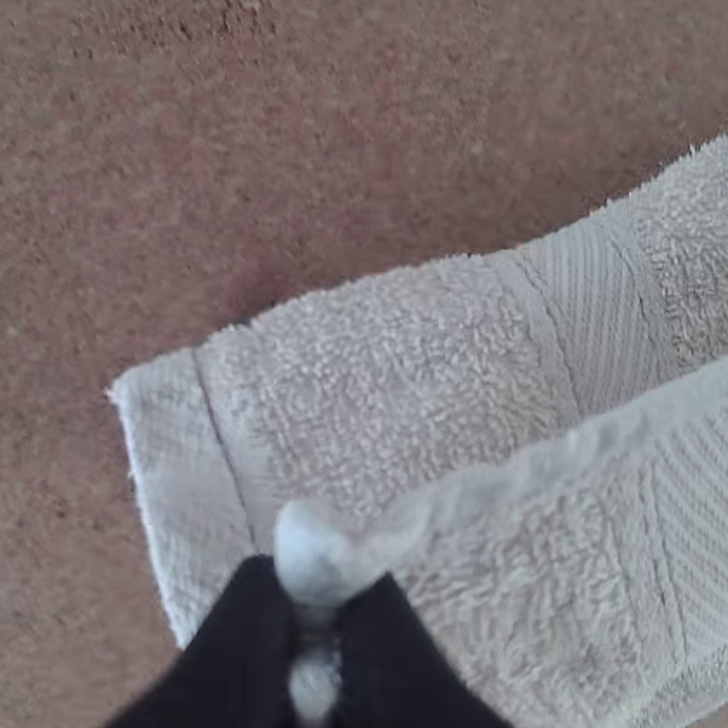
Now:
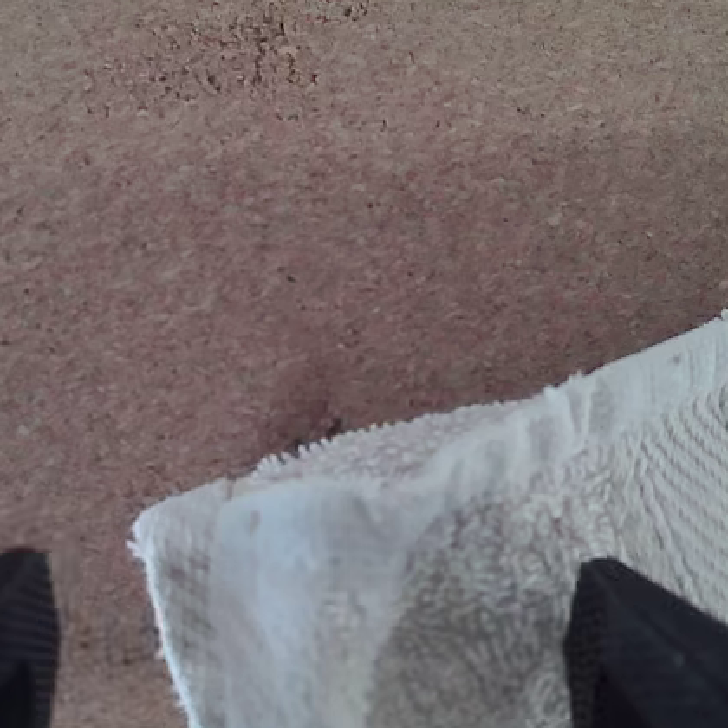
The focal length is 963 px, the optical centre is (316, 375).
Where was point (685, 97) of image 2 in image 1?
[599, 49]
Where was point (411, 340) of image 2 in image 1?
[350, 252]
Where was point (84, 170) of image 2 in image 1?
[68, 104]
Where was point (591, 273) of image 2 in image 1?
[506, 194]
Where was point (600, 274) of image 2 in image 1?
[514, 196]
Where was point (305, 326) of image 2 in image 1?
[259, 239]
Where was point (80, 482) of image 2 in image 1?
[62, 375]
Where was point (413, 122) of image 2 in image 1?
[355, 65]
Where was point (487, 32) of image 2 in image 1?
out of view
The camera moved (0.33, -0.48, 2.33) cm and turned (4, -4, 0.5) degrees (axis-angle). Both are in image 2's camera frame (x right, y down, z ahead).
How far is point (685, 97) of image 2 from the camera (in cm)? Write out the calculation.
Match in image 1: (599, 49)
Lens distortion: too large to triangulate
Depth ~ 15.4 cm
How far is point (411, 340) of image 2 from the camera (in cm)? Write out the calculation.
Match in image 1: (350, 252)
Lens distortion: small
Corrected for the turn = (350, 252) rotated by (-4, 4, -0.5) degrees = (416, 319)
Parallax in y = 319 - 340 = -21 px
Pixels from centre = 319 - 375 = -56 px
Depth = (focal length * move down - pixels from centre * move ahead) / parallax = (963 * (-0.48) - (-56) * 2.33) / (-21) = (-462.24 - (-130.48)) / (-21) = -331.76 / (-21) = 15.8 cm
